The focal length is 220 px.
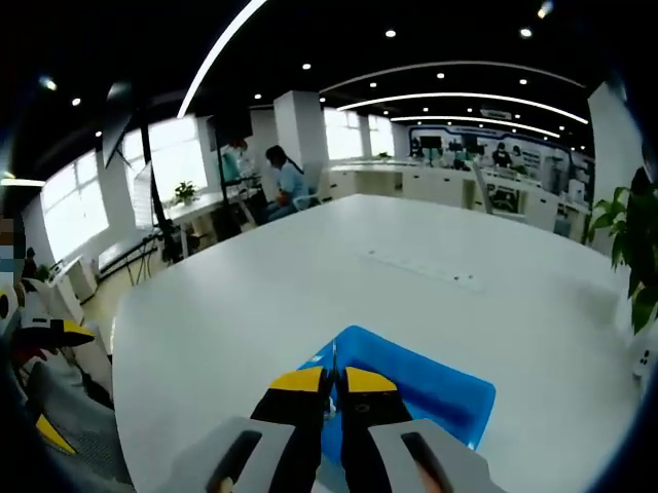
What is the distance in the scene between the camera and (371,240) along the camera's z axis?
0.560 m

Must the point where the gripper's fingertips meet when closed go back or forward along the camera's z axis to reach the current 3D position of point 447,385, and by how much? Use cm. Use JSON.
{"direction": "forward", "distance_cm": 3.5}

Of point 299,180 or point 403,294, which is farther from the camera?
point 299,180

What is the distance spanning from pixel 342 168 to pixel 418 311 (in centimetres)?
316.7

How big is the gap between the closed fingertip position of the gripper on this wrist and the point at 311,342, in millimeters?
165

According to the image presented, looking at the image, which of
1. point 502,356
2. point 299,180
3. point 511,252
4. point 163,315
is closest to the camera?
point 502,356

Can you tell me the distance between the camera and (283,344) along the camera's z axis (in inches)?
11.00

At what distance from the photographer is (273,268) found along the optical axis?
48.1cm

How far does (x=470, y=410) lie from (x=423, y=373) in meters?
0.069

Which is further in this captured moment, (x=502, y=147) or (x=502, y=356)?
(x=502, y=147)

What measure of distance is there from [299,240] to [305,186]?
5.375 ft

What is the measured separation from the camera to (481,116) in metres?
3.589

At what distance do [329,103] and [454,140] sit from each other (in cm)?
355.3

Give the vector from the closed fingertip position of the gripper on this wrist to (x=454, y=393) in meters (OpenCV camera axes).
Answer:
(0.115, 0.067, 0.031)

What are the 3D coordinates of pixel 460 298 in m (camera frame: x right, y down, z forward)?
(0.217, 0.064, 0.319)

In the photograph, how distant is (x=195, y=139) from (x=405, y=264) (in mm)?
4688

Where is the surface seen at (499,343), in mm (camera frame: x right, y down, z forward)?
(231, 114, 218)

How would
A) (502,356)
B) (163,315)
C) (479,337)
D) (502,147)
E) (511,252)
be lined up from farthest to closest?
(502,147) > (511,252) > (163,315) > (479,337) > (502,356)

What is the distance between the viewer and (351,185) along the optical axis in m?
3.032

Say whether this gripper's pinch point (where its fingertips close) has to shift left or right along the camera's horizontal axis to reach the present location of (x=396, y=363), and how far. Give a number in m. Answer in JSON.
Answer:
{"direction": "right", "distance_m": 0.062}

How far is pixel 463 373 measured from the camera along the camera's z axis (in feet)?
0.488

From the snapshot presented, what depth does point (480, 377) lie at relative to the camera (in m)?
0.185

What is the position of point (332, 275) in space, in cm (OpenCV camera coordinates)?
(0.2, 3.0, 42.8)

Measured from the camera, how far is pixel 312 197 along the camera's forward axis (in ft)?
6.930

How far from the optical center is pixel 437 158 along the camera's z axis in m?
4.321

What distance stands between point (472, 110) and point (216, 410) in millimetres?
6274

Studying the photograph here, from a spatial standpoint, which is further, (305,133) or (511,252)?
(305,133)
